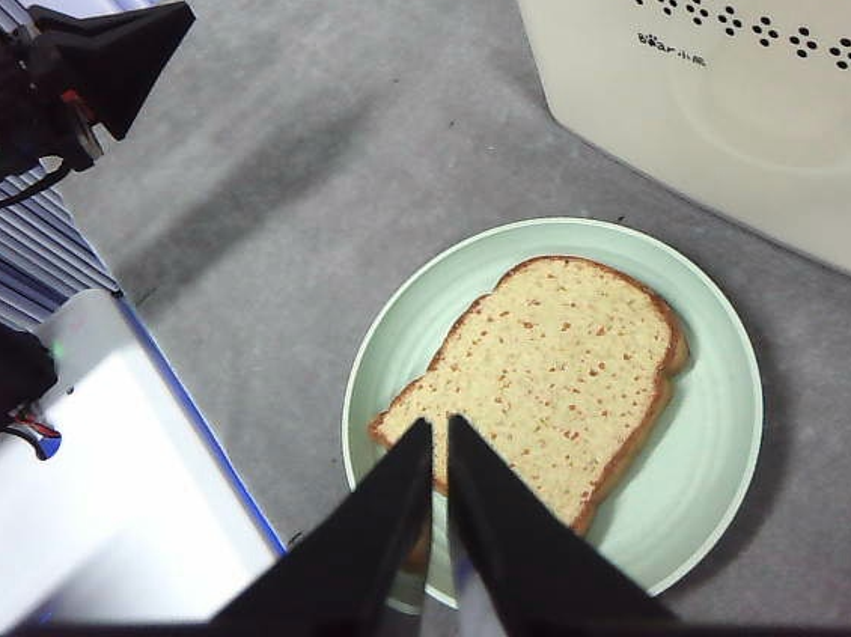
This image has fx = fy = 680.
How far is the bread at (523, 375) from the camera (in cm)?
33.5
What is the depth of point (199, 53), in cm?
62.7
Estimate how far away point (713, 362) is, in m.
0.321
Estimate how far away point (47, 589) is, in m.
0.405
